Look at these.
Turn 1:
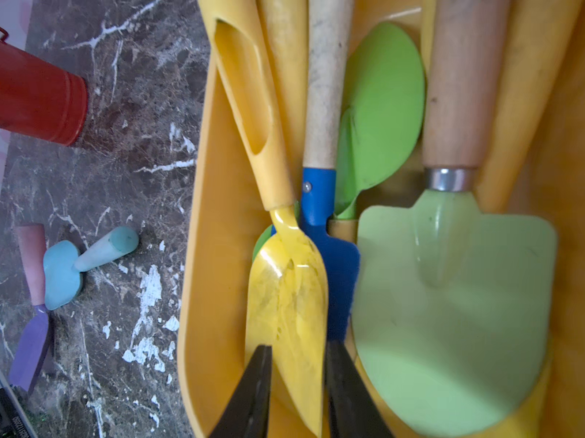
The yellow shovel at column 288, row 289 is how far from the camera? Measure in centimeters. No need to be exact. 13
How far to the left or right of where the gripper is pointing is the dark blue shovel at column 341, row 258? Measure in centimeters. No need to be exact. right: 2
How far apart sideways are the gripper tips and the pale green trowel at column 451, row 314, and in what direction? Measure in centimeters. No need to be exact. right: 7
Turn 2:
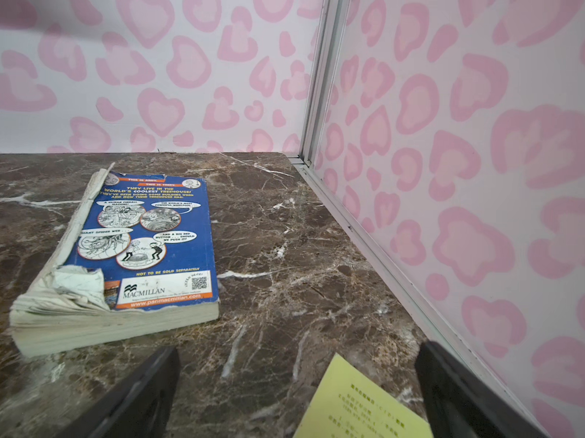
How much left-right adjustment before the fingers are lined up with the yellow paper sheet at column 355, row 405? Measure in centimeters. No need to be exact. right: 5
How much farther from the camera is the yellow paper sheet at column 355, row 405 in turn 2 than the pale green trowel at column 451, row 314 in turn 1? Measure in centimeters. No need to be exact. 8
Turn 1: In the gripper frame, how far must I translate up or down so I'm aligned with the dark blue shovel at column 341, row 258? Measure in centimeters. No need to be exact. up: 2
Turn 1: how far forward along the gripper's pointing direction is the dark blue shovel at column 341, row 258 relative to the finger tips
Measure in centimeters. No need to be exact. 3
